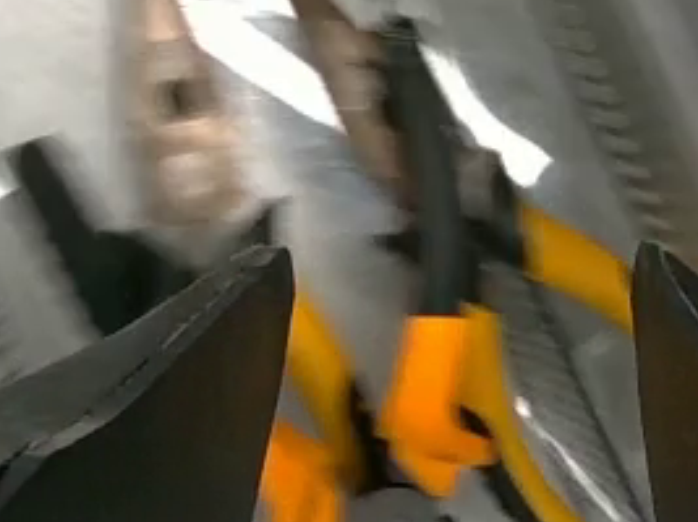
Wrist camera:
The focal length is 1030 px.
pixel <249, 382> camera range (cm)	13.2
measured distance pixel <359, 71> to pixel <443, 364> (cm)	6.4
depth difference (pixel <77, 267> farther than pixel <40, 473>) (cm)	12.2
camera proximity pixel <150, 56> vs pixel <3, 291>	pixel <150, 56>
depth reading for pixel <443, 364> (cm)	20.3
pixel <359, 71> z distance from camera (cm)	21.6
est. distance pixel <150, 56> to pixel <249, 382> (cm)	9.7
